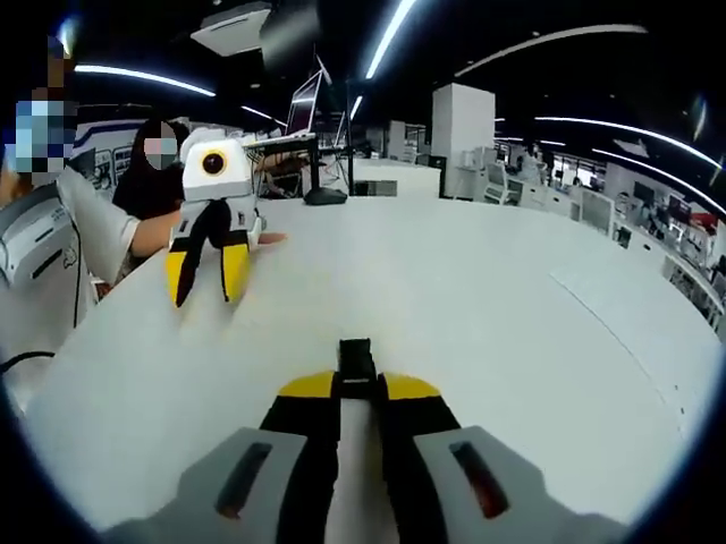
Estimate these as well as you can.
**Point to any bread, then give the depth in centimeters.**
Can't see any bread

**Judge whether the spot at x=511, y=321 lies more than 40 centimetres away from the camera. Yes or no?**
No

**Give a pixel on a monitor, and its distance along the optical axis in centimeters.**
x=305, y=112, 70.1 centimetres

